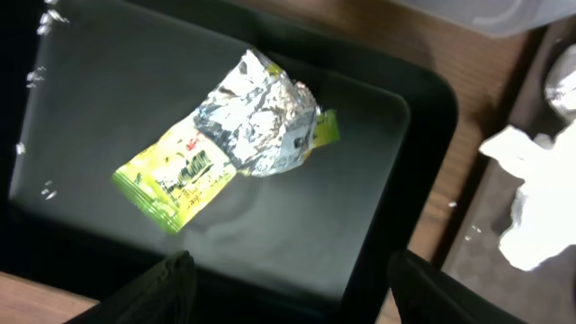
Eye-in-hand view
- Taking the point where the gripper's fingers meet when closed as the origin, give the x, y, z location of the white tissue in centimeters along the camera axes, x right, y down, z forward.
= [16.2, 1.2, 9.0]
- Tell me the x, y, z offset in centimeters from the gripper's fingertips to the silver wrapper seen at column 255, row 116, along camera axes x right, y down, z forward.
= [-2.1, -6.2, 8.4]
